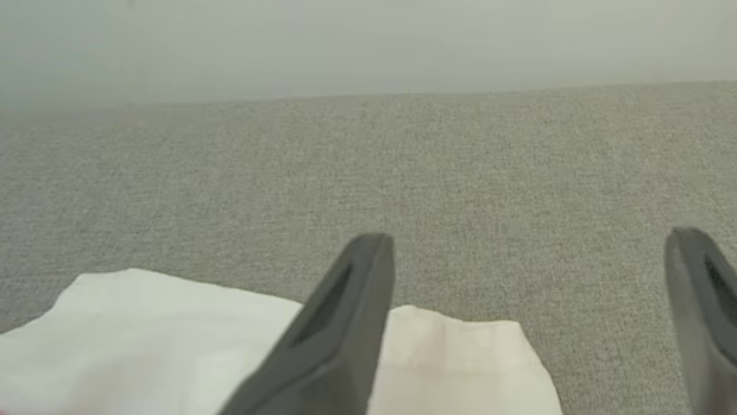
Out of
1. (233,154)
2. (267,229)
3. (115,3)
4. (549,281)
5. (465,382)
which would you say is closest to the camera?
(465,382)

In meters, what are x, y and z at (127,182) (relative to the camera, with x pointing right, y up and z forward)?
(-0.105, 0.011, 0.347)

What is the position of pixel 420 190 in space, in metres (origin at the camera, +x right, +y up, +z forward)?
(0.024, 0.008, 0.316)

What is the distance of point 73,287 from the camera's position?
279 mm

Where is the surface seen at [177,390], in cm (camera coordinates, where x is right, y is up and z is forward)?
(-5.7, -5.7, 23.0)

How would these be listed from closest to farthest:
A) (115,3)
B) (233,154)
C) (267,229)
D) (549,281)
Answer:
(549,281), (267,229), (233,154), (115,3)

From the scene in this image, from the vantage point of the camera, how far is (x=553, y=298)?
0.26 m

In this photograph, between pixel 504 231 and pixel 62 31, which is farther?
pixel 62 31

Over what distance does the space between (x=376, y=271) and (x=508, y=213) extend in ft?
0.67

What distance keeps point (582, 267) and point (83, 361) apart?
0.17 m

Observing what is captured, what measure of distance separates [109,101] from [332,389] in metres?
0.53

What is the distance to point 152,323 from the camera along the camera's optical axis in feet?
0.83

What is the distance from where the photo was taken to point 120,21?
1.744 ft

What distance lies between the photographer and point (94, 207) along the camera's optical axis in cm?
33.3

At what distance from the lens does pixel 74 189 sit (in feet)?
1.14

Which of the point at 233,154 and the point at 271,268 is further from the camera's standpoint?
the point at 233,154

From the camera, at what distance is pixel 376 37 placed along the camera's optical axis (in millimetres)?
526

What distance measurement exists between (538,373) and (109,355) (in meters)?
0.14

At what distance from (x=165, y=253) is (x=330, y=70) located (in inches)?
10.90

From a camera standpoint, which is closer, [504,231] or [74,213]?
[504,231]

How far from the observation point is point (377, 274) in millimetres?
102

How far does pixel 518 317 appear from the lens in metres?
0.25

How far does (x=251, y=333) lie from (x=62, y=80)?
0.39 meters
